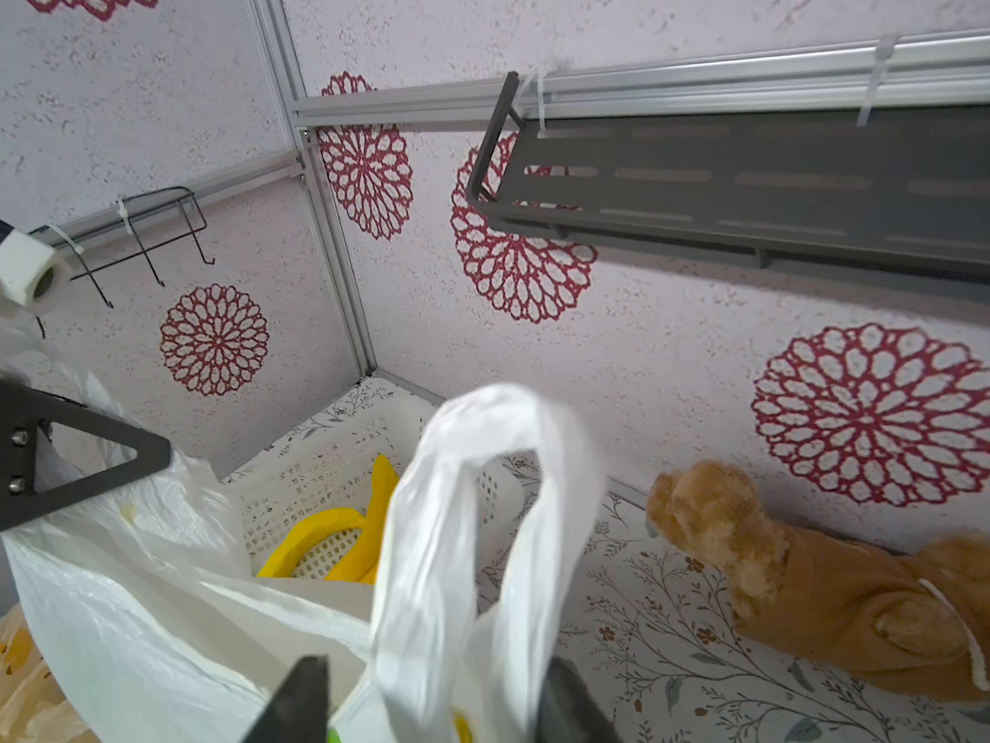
Quick one: fingertip distance to the bag @ (174, 641), in centimetres?
17.3 cm
